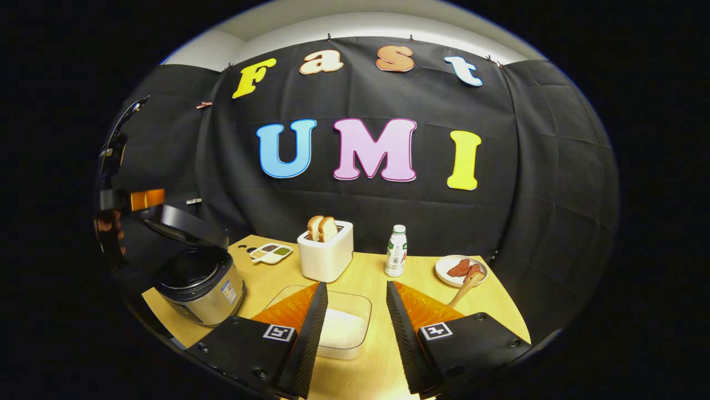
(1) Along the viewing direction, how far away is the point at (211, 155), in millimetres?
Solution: Around 703 millimetres.
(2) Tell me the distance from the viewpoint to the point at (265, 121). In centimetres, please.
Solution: It's 70.5 centimetres away.
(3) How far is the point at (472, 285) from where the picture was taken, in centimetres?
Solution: 25.2 centimetres or so.
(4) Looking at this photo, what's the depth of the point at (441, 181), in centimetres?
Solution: Maybe 72.6 centimetres.
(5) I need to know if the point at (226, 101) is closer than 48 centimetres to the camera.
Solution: no
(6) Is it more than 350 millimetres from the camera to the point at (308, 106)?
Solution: yes
